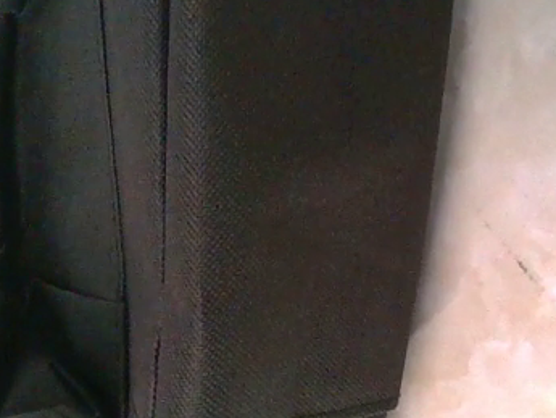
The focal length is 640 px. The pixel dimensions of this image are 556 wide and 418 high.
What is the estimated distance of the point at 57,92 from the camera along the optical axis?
0.199m

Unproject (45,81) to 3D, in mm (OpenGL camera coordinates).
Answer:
(-68, 38, -201)

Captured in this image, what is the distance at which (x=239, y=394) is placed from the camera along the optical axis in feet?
0.511

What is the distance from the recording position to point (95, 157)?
0.632 ft

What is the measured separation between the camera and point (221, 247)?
5.79 inches

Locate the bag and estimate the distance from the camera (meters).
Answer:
(284, 92), 0.151 meters

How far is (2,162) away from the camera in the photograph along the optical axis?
20.9 centimetres

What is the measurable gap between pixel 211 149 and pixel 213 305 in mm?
35

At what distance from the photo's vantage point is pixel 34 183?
0.690 feet

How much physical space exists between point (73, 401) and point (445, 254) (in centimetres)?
12.6

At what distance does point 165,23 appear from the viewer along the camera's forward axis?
146 mm

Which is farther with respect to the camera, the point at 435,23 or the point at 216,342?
the point at 435,23

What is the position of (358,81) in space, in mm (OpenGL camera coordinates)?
(21, 33, -165)

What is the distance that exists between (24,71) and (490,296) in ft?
0.528

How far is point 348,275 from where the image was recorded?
0.565ft

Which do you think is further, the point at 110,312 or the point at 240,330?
the point at 110,312

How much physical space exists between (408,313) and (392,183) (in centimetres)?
4.2
